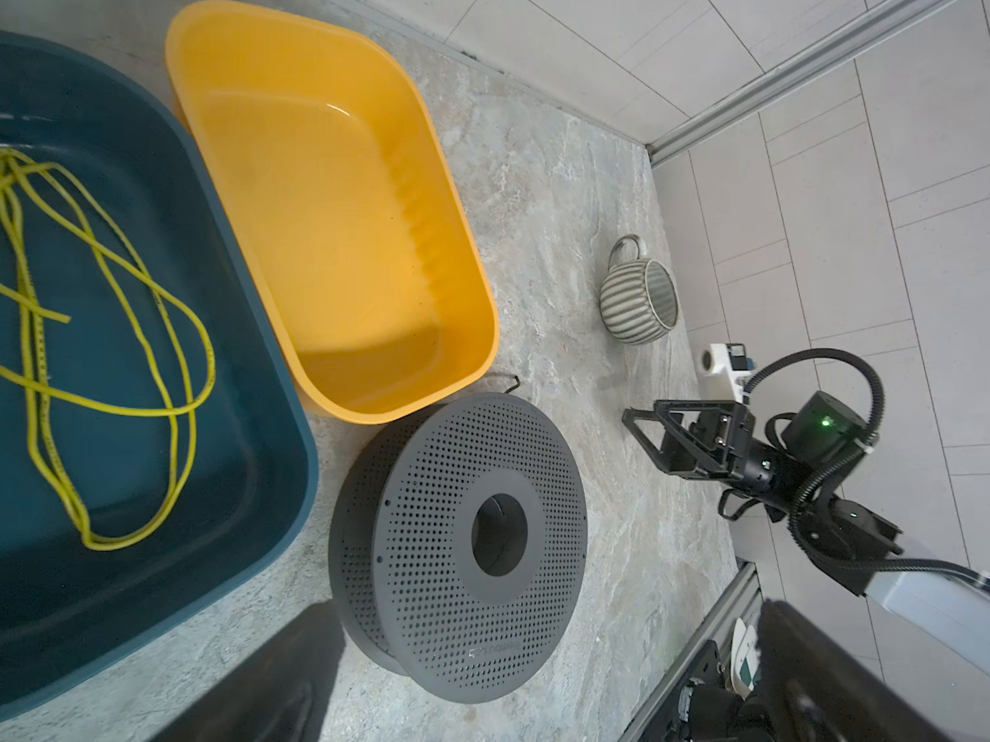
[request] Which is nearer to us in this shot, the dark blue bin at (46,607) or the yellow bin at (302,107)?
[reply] dark blue bin
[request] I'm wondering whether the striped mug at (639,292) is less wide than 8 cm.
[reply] No
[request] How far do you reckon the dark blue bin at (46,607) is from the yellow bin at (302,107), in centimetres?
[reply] 32.0
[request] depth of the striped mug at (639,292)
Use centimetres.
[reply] 53.6
